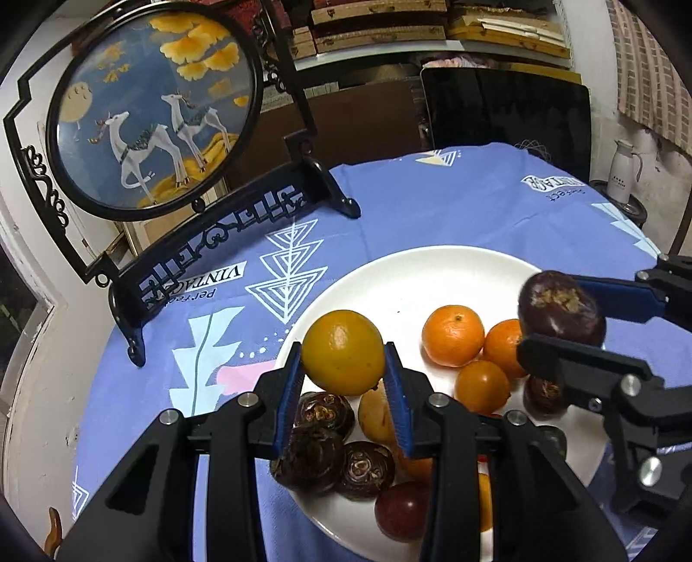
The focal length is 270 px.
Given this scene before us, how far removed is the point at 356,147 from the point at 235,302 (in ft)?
2.928

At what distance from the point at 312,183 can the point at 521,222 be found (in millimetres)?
311

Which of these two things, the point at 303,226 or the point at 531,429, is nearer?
the point at 531,429

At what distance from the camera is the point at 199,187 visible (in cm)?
29.4

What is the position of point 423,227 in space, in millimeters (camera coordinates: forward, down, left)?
(323, -72, -103)

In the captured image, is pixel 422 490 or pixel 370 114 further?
pixel 370 114

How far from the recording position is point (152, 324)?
31.8cm

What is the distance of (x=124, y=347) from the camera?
297 millimetres

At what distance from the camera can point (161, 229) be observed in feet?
3.384

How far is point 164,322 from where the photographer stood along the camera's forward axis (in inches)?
12.29

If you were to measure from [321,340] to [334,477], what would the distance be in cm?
8.5

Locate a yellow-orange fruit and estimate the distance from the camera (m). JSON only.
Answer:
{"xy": [343, 351], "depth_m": 0.097}

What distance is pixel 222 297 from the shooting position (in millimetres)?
318

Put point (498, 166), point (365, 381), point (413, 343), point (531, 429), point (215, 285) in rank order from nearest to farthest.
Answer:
point (531, 429), point (365, 381), point (413, 343), point (215, 285), point (498, 166)

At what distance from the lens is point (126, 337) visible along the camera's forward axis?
26.8 cm

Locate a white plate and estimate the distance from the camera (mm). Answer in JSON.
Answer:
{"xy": [415, 272], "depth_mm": 241}

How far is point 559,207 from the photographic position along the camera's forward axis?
0.277 metres

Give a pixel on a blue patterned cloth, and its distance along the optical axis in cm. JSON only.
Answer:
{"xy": [454, 207], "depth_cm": 33.6}

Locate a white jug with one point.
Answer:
(623, 173)

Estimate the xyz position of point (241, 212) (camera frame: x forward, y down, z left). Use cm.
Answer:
(35.2, -10.3, 14.4)

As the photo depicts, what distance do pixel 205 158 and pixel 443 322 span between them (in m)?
0.329
